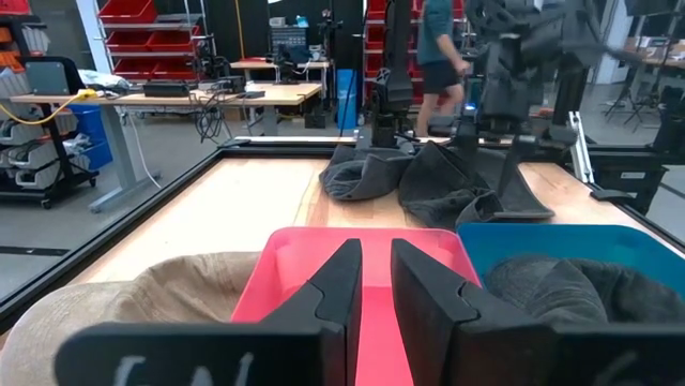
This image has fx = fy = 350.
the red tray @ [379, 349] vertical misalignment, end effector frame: Down by 16.6 cm.
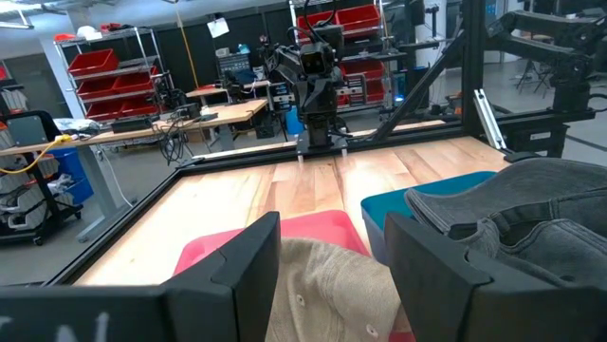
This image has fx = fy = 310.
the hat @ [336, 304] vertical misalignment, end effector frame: Down by 9.7 cm.
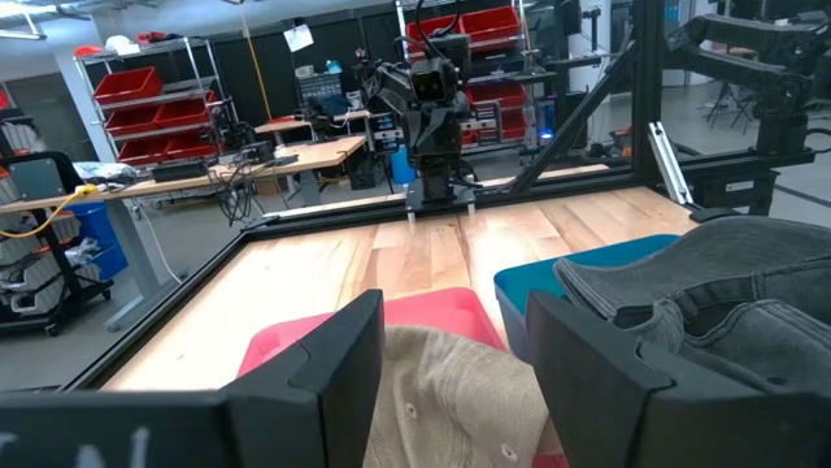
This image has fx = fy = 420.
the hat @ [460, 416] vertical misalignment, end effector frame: Down by 9.7 cm.
